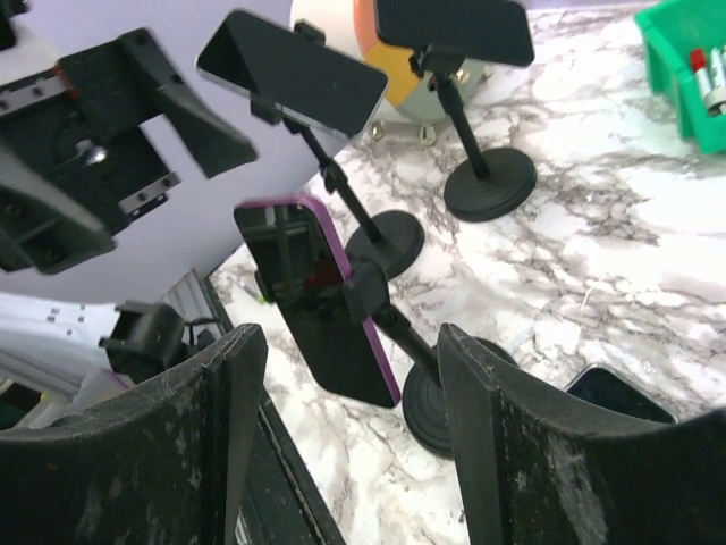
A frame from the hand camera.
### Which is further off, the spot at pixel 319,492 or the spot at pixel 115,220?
The spot at pixel 319,492

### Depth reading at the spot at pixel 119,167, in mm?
Around 291 millimeters

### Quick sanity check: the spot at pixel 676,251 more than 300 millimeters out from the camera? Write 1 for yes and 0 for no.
1

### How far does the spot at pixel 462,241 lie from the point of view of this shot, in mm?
Around 513 millimeters

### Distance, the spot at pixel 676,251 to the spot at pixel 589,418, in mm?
Around 386 millimeters

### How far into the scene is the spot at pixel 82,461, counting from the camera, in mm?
Around 53 millimeters

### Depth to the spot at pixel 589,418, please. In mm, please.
Around 69 millimeters

